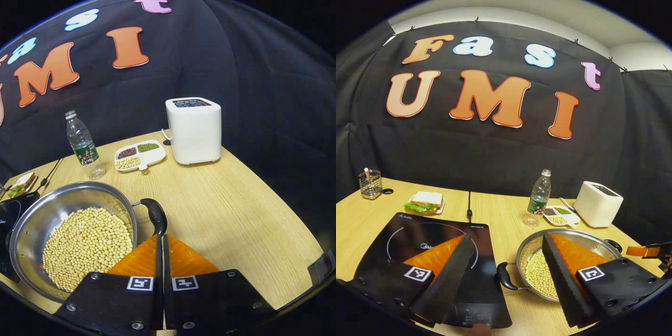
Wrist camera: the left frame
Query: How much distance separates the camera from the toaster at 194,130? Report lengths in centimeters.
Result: 30.8 centimeters.
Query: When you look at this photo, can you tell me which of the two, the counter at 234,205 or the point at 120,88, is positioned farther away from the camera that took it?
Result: The point at 120,88.
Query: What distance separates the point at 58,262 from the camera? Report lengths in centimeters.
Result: 15.5 centimeters.
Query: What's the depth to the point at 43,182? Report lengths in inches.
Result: 14.3 inches.
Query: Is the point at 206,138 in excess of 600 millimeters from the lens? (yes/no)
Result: No.
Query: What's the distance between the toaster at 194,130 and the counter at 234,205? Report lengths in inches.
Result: 7.5 inches.
